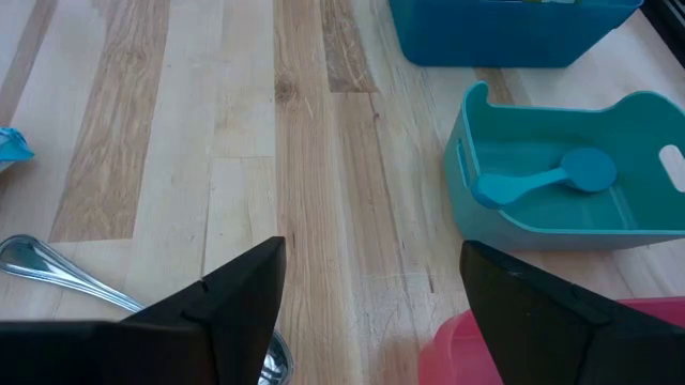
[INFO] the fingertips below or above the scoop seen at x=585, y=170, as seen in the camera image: below
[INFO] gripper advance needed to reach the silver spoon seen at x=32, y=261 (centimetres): 7.2
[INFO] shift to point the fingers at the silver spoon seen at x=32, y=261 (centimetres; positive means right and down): -18.6, 4.9
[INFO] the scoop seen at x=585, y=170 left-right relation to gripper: right
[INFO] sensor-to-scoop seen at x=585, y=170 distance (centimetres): 25.5
